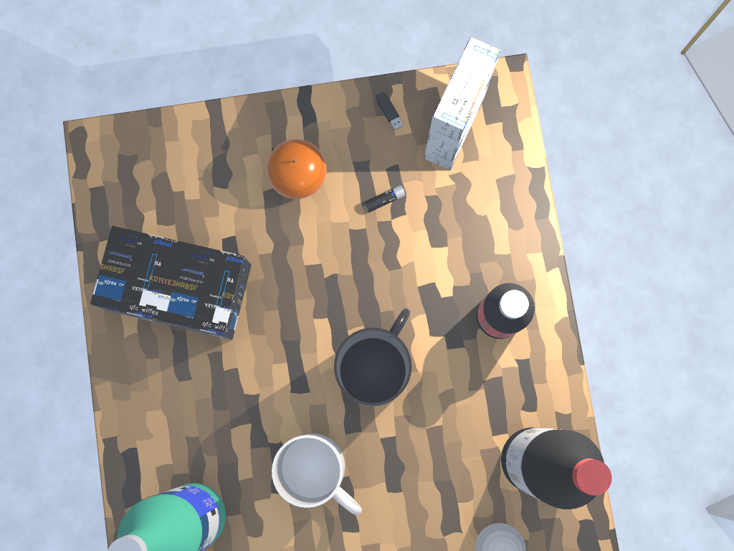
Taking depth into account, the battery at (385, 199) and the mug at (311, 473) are 34 cm apart.
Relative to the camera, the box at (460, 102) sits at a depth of 98 cm.
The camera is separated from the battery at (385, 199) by 112 cm.
